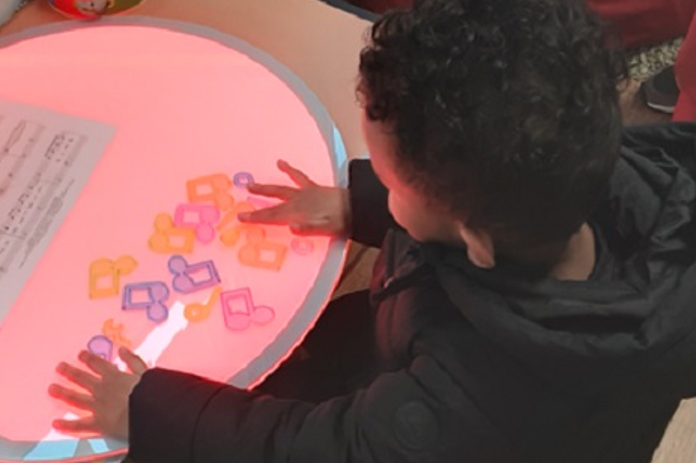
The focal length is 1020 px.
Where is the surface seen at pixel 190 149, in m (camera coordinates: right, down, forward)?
(-0.17, -0.09, 1.07)

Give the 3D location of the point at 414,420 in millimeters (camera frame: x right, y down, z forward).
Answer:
(52, 148, 799)

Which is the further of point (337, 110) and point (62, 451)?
point (337, 110)

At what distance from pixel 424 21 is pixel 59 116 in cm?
54

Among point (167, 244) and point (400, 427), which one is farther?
point (167, 244)

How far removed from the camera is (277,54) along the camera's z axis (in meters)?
1.17

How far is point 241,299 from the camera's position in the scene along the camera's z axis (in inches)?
37.8

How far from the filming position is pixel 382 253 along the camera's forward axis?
3.24 feet

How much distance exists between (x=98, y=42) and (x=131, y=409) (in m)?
0.49

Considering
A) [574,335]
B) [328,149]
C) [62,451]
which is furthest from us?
[328,149]

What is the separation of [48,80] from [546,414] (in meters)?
0.67

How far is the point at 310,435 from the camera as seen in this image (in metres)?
0.85

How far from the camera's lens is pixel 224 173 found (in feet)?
3.44

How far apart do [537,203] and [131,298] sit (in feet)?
1.40

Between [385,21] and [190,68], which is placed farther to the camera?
[190,68]

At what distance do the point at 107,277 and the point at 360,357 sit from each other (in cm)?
30

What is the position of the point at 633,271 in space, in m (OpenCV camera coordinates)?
(0.22, 0.03, 0.78)

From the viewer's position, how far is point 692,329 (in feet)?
2.46

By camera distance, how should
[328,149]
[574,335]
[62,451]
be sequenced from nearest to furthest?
1. [574,335]
2. [62,451]
3. [328,149]

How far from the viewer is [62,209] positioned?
1026 mm

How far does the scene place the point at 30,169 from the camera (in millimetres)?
1054

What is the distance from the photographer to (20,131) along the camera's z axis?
1084 mm

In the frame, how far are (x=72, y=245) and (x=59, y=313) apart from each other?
3.0 inches
